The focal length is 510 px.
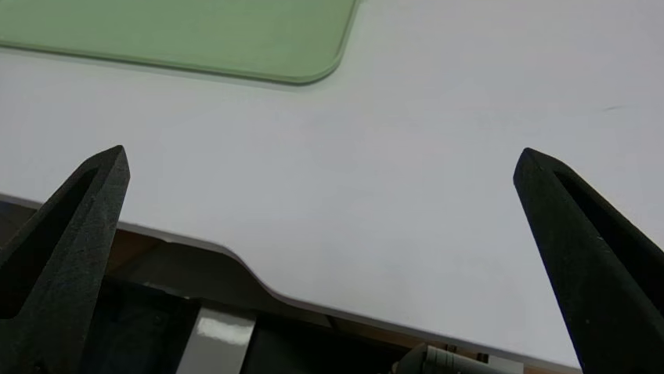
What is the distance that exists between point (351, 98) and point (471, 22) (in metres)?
0.127

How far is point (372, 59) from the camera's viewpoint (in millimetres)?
423

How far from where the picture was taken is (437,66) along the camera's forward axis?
1.363 ft

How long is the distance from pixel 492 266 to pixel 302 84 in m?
0.201

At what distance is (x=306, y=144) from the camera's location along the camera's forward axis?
15.09 inches

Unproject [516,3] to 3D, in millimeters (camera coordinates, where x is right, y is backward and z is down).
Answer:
(154, -446, -155)

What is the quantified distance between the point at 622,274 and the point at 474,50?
1.193 feet

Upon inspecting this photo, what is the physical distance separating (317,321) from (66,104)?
11.11 inches

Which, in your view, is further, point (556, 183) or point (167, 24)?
point (167, 24)

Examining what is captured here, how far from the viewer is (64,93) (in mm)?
425

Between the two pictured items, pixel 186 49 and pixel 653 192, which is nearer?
pixel 653 192

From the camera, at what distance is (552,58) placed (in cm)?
41.3

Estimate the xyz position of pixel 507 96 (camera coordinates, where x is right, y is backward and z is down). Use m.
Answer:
(0.129, -0.397, -0.068)

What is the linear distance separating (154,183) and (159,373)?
16.7 cm

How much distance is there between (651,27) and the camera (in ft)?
1.390

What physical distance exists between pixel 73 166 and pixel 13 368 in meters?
0.364

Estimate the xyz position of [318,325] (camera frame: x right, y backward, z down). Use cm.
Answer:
(-1.2, -40.2, 10.9)

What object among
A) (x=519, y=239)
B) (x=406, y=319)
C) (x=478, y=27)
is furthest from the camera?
(x=478, y=27)

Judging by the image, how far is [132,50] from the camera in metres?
0.443

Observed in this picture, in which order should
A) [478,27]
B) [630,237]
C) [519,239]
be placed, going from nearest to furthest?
1. [630,237]
2. [519,239]
3. [478,27]

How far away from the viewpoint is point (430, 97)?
40.0 centimetres

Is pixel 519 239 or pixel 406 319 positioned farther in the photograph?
pixel 519 239

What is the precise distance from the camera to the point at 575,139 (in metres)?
0.374
